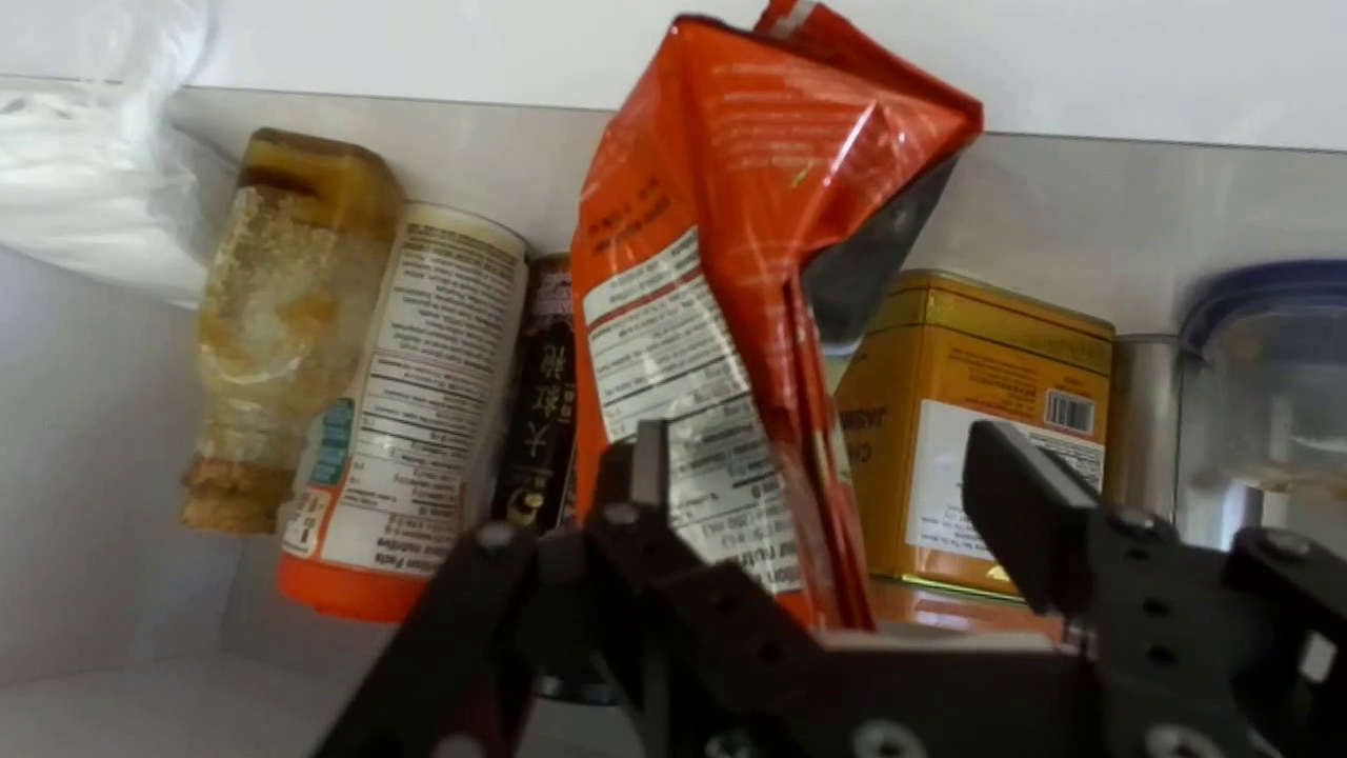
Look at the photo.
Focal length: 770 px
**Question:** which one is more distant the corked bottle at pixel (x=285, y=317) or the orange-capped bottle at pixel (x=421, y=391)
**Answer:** My answer is the orange-capped bottle.

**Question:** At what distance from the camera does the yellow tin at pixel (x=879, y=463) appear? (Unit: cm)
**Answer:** That's 23.4 cm.

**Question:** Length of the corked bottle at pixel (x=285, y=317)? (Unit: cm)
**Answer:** I'd put the corked bottle at pixel (x=285, y=317) at 12.1 cm.

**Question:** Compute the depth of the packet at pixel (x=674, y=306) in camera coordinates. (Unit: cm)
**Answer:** That's 16.3 cm.

